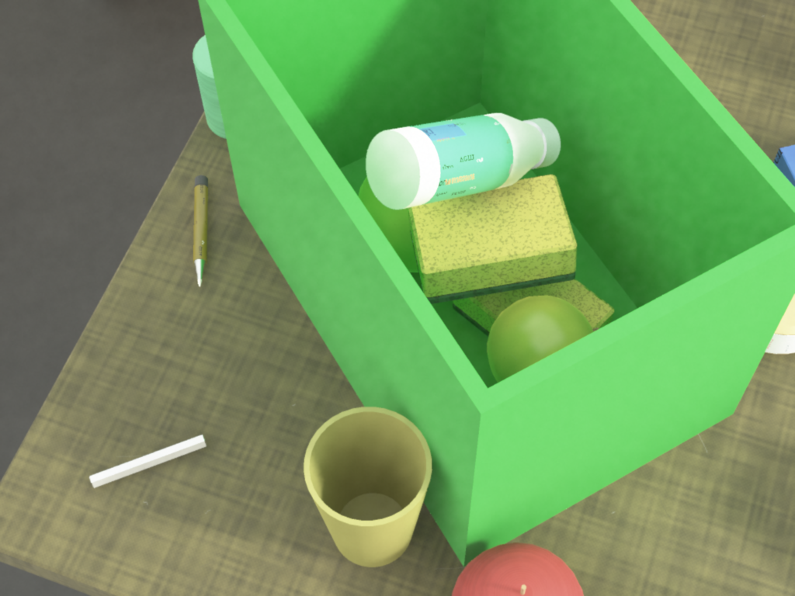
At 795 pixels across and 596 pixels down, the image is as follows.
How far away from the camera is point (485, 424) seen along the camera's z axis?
60.8 cm

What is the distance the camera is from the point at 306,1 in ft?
2.52

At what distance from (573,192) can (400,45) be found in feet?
0.49

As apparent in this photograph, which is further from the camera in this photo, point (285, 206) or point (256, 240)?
point (256, 240)

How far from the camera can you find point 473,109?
3.120 ft

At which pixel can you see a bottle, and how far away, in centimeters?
(456, 157), 73.2 centimeters

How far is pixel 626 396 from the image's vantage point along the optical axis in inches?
27.07

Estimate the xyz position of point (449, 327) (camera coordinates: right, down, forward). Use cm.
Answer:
(3.4, 2.0, 86.2)

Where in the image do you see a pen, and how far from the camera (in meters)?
(200,226), 0.896 meters

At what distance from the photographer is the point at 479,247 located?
30.25 inches

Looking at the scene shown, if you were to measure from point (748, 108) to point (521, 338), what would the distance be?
31.4cm

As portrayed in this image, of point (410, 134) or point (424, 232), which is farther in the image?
point (424, 232)

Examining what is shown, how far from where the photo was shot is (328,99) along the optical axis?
0.85 m

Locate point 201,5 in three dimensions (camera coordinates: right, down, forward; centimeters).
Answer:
(-11.0, -16.3, 73.4)

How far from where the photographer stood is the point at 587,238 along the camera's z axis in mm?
891

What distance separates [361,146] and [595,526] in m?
0.31

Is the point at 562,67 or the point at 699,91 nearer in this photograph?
the point at 699,91

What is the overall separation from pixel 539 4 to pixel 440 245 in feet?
0.53

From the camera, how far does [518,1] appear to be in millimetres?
820
